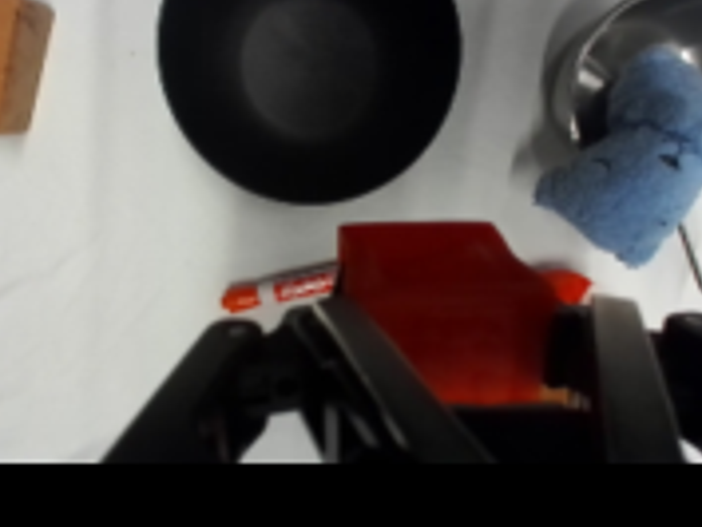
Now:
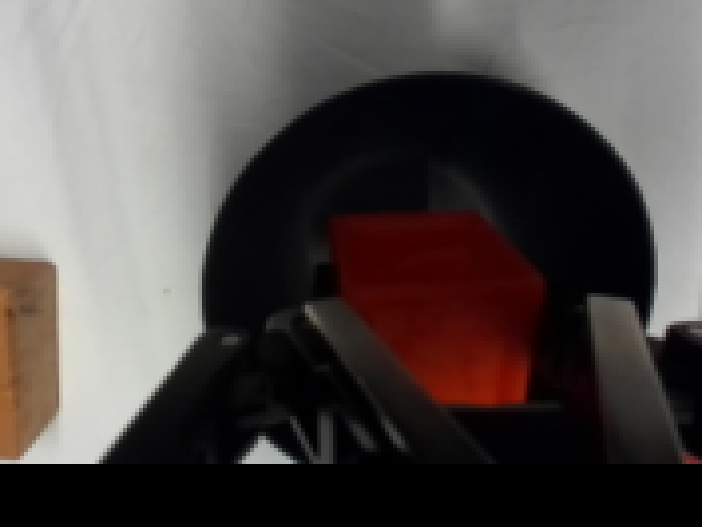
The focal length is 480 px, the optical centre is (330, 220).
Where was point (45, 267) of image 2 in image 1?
[48, 10]
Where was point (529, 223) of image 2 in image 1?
[400, 56]
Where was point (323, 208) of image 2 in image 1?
[261, 14]
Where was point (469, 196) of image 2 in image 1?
[366, 32]
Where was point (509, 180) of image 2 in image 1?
[392, 21]
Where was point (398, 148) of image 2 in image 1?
out of view
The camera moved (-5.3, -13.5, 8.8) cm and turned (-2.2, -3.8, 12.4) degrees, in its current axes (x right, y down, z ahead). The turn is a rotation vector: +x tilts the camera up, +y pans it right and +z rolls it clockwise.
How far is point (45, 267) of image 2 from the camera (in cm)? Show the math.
In image 1: (48, 10)
Lens distortion: small
With the camera's turn undone = (48, 10) rotated by (2.2, 3.8, -12.4) degrees = (46, 57)
Shift in y = 57 - 267 = -210 px
Pixels from centre = 57 - 220 = -163 px
Depth = (focal length · move down - pixels from centre · move ahead) / shift = (480 · (-13.5) - (-163) · 8.8) / (-210) = (-6480 - (-1434.4)) / (-210) = -5045.6 / (-210) = 24.0 cm
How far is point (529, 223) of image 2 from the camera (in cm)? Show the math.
In image 1: (400, 56)
Lens distortion: small
With the camera's turn undone = (400, 56) rotated by (2.2, 3.8, -12.4) degrees = (394, 19)
Shift in y = 19 - 223 = -204 px
Pixels from centre = 19 - 220 = -201 px
Depth = (focal length · move down - pixels from centre · move ahead) / shift = (480 · (-13.5) - (-201) · 8.8) / (-204) = (-6480 - (-1768.8)) / (-204) = -4711.2 / (-204) = 23.1 cm
